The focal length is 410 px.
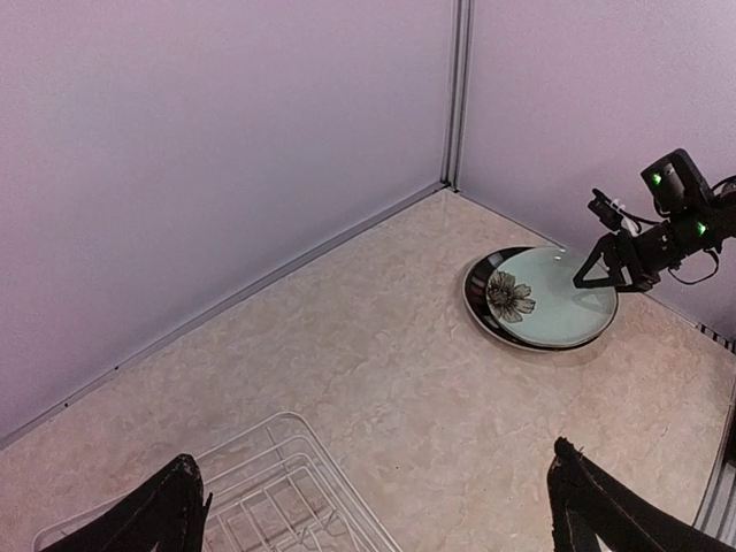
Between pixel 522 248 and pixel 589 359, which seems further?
pixel 522 248

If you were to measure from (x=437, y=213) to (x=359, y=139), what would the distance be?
0.22 meters

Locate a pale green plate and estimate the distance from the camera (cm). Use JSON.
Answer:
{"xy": [558, 305], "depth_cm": 57.2}

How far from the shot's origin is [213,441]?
442 millimetres

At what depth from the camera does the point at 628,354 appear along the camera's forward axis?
20.56 inches

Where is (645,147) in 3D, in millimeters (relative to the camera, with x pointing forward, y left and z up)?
(563, -474, 222)

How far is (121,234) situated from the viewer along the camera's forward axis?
46.1cm

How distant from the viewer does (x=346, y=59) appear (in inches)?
22.62

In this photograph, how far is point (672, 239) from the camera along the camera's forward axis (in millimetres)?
410

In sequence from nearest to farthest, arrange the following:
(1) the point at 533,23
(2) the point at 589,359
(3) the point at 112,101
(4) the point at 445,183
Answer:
1. (3) the point at 112,101
2. (2) the point at 589,359
3. (1) the point at 533,23
4. (4) the point at 445,183

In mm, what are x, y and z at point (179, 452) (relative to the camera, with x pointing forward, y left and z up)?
(426, 230, -213)

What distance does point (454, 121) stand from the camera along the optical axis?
2.738 feet

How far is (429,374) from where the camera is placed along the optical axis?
1.699 ft

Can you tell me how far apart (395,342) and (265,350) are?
181mm

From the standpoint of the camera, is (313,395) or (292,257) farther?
(292,257)

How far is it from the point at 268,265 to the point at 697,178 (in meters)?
0.66

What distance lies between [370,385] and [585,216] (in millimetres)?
543

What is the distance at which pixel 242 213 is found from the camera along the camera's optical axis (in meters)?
0.59

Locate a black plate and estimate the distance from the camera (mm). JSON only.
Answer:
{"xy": [474, 297], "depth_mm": 576}
